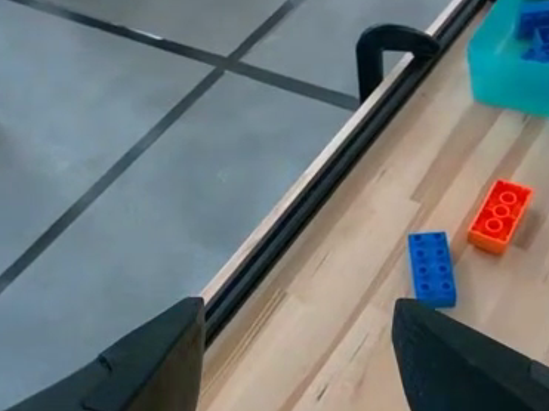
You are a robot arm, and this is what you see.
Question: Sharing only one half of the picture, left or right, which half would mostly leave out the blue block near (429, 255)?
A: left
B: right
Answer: A

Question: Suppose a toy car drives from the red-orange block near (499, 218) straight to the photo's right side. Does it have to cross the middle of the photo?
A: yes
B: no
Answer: B

